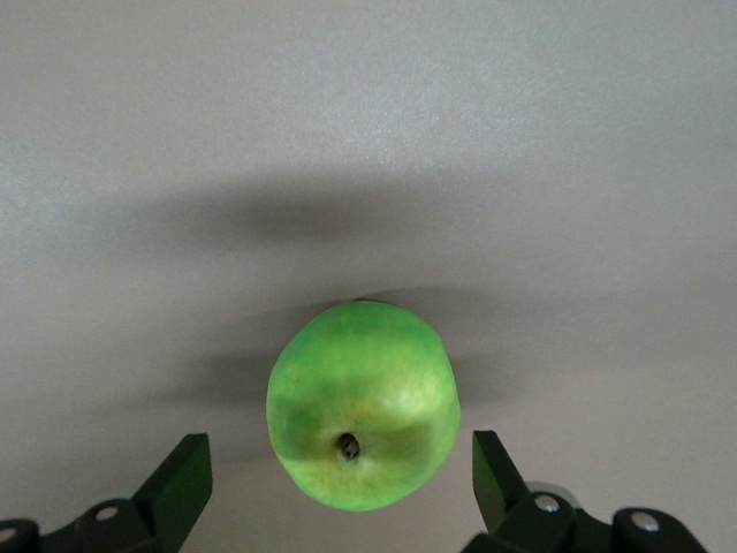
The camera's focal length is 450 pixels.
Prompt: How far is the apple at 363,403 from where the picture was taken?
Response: 6.1 inches

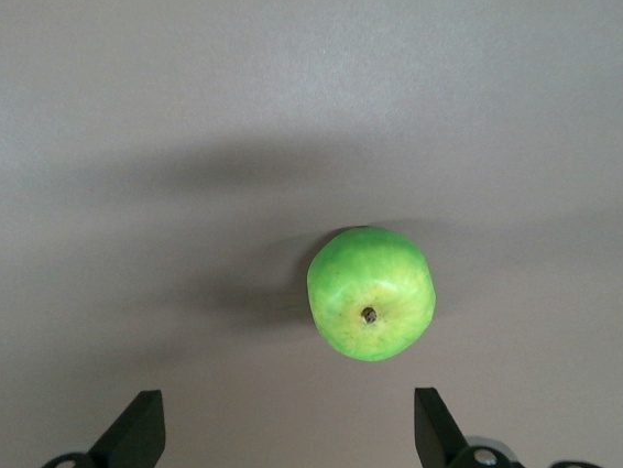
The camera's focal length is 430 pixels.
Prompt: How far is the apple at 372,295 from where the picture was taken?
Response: 9.4 inches

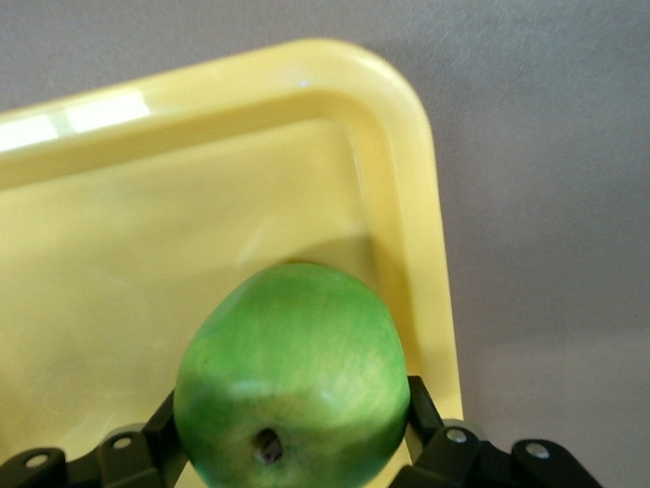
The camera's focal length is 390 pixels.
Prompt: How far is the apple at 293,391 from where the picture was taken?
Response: 4.2 inches

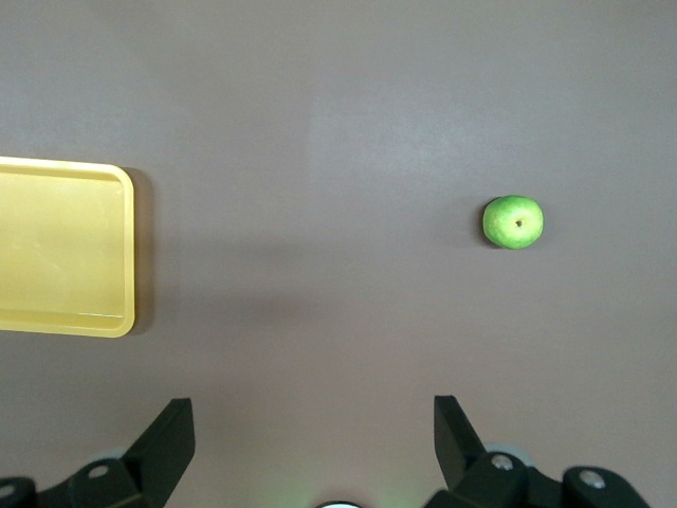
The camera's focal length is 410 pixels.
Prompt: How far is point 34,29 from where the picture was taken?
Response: 23.1 inches

